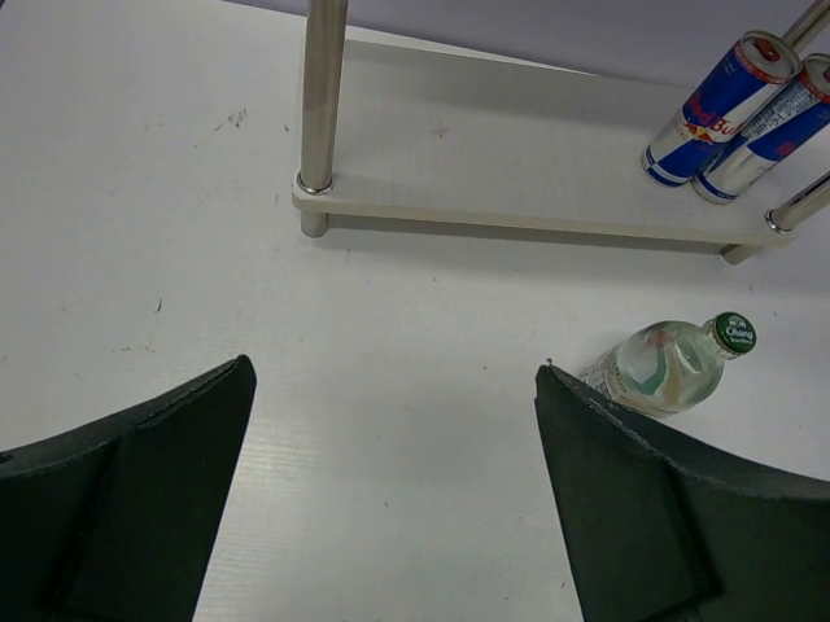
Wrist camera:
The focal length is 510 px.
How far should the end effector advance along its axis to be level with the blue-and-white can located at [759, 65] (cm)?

About 31 cm, forward only.

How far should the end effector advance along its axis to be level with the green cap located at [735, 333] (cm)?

About 11 cm, forward only.

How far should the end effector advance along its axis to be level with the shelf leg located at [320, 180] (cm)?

About 26 cm, forward only.

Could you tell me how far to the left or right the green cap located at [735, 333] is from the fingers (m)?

Approximately 0.20 m to the right.

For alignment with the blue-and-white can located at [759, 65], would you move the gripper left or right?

I'm going with right.

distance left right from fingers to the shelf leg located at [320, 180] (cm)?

Should be 7 cm to the left.

